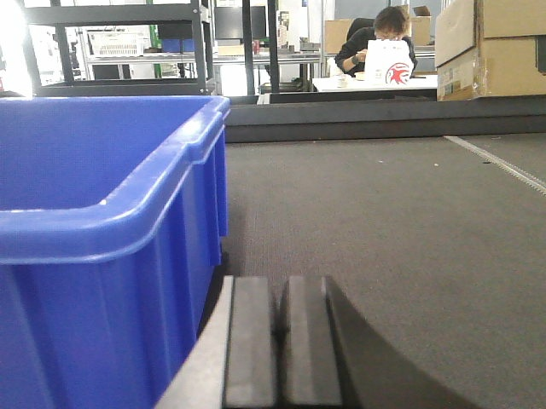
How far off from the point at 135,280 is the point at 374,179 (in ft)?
1.846

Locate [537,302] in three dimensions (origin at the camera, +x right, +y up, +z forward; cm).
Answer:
(22.8, -9.6, 36.5)

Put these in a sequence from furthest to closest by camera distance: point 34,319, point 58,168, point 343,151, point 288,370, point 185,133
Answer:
point 343,151, point 58,168, point 185,133, point 34,319, point 288,370

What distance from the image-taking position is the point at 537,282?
396 mm

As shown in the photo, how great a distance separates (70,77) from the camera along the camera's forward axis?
1876 mm

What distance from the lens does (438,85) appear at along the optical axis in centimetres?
115.4

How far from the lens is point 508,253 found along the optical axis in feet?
1.470

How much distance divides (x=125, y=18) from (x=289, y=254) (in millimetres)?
1352

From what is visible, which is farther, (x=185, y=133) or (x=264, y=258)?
(x=264, y=258)

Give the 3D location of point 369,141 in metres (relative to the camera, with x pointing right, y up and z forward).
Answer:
(0.217, 0.113, 0.946)

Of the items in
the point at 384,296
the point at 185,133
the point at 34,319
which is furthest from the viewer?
the point at 384,296

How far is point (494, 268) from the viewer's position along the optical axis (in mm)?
422

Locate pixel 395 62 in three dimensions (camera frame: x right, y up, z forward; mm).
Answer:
(667, 704, 2306)

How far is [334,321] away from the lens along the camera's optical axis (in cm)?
9.0

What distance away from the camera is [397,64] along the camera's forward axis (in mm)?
2311

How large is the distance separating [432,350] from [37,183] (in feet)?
1.443

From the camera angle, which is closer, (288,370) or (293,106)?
(288,370)

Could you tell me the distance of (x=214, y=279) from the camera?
425 mm

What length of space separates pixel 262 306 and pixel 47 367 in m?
0.140

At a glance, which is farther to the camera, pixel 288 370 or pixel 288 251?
pixel 288 251

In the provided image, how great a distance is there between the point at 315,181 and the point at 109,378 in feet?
1.791

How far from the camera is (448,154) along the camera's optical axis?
2.687 ft

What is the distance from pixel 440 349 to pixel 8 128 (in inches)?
18.75
